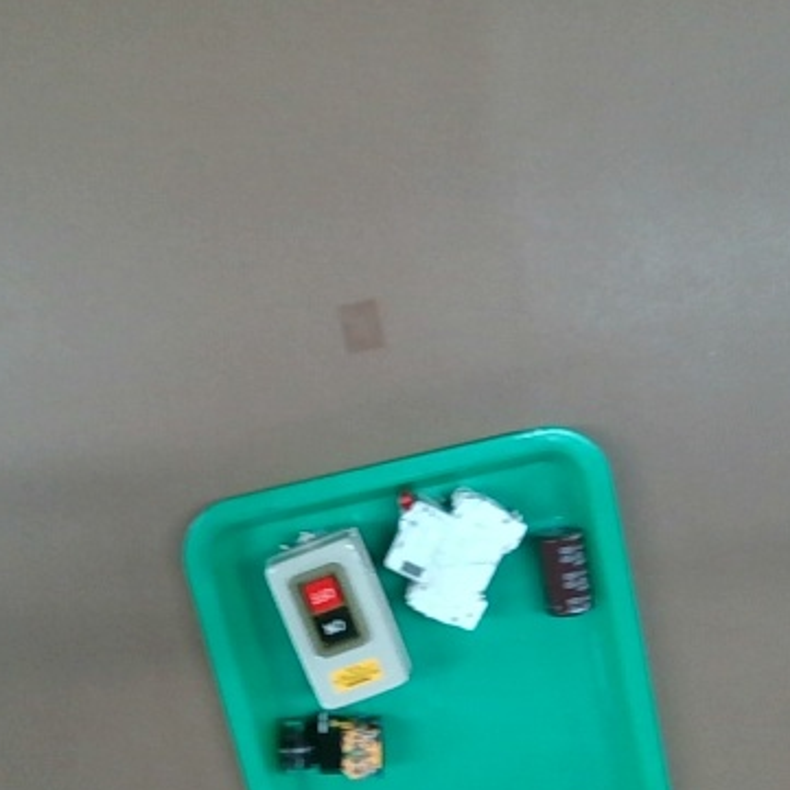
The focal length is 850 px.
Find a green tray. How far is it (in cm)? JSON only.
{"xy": [521, 723], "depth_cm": 56.3}
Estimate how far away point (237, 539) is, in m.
0.537
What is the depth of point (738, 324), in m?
0.514
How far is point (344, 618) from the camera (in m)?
0.499
